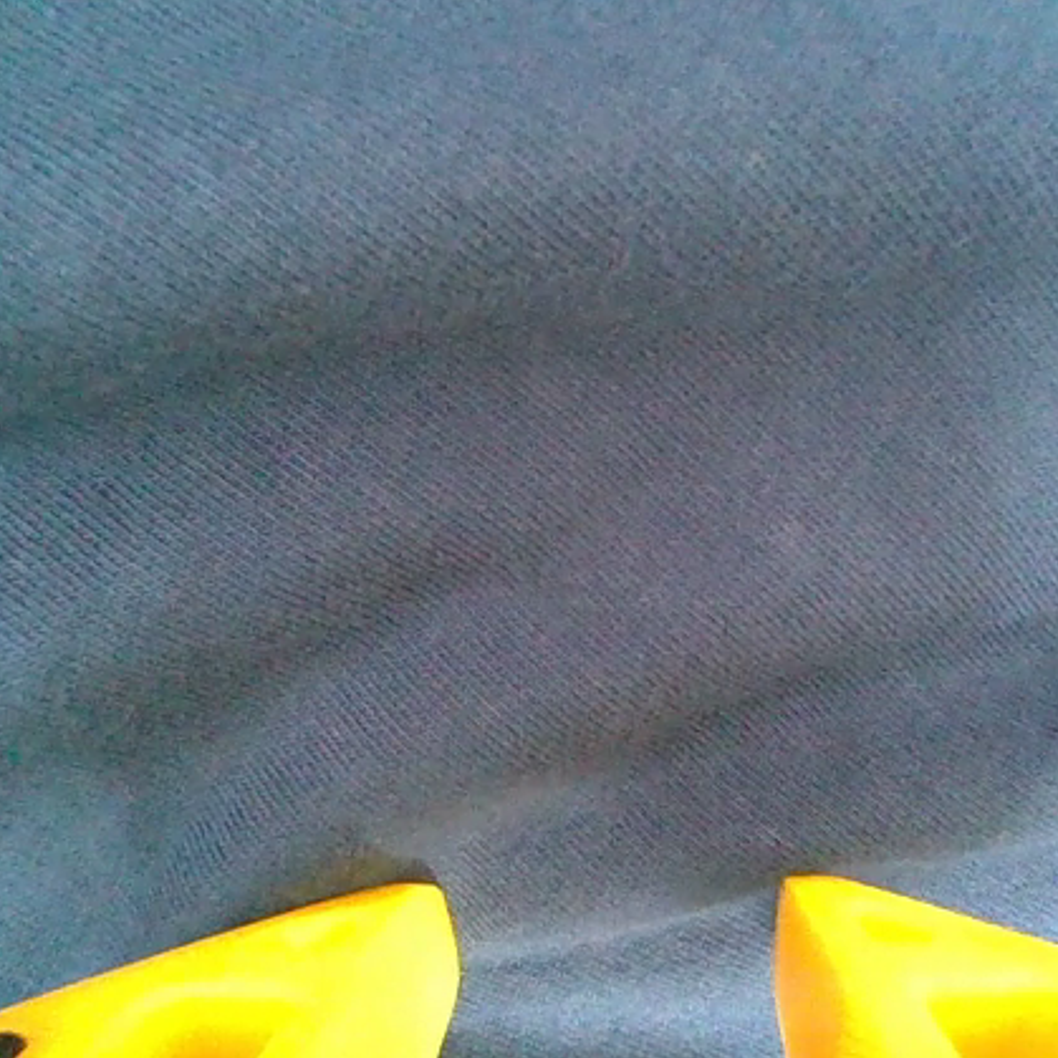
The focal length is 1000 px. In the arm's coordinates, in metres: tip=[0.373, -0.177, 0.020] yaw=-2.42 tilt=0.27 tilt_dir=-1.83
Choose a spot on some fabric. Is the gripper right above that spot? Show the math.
Fabric: at (612, 438)
Where the gripper would land: (602, 931)
Error right in the picture ≈ 0.001 m
Error up in the picture ≈ 0.047 m
Picture right, in the arm's axes = (cos(yaw), sin(yaw)) = (cos(-2.42), sin(-2.42)) = (-0.751, -0.661)
Picture up, in the arm's axes = (-sin(yaw), cos(yaw)) = (0.661, -0.751)
Move = error right * picture right + error up * picture up = 0.001 * (-0.751, -0.661) + 0.047 * (0.661, -0.751) = (0.030, -0.036) m
Target = tip + move = (0.373, -0.177) + (0.030, -0.036) = (0.403, -0.213) m
Distance to move = sqrt(0.030^2 + (-0.036)^2) = 0.047 m
Lined up (within 0.02 m)? 0.047 >= 0.02, so no
